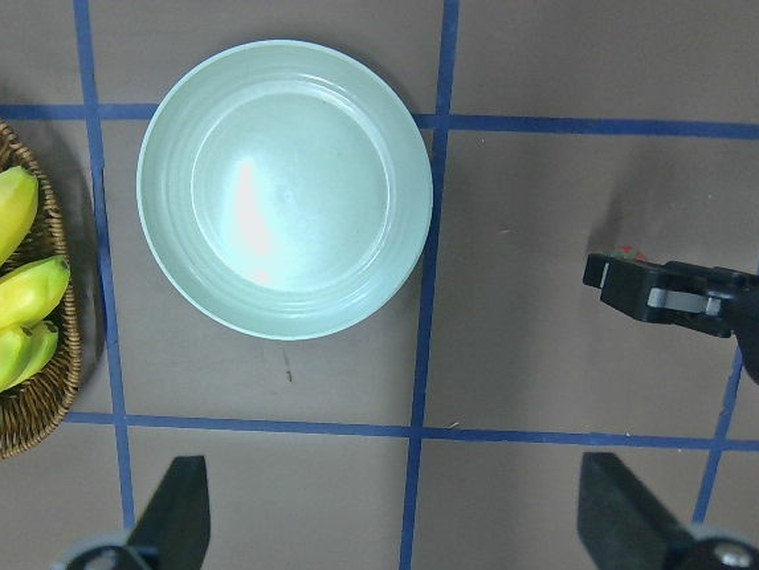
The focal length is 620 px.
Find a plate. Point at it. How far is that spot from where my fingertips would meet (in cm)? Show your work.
Where the fingertips would meet: at (392, 467), depth ≈ 15.9 cm
Plate: at (286, 178), depth ≈ 42.4 cm
Forward = object depth - fingertip depth = 42.4 - 15.9 = 26.5 cm
Right of the fingertips ≈ -5.4 cm
Down from the fingertips ≈ -13.3 cm
Total distance = √(forward² + right² + down²) = √(26.5² + (-5.4)² + (-13.3)²) = 30.1 cm
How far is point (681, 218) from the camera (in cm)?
43.2
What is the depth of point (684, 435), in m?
0.485
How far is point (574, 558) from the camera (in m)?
0.526
